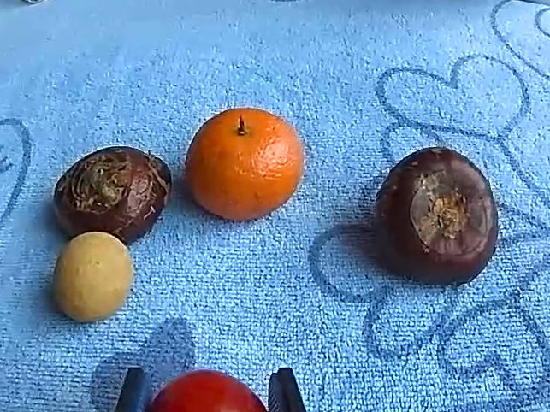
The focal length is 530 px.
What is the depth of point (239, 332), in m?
0.156
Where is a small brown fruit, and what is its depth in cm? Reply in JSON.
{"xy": [114, 192], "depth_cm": 17.4}
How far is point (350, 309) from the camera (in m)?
0.154
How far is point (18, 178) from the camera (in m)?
0.217
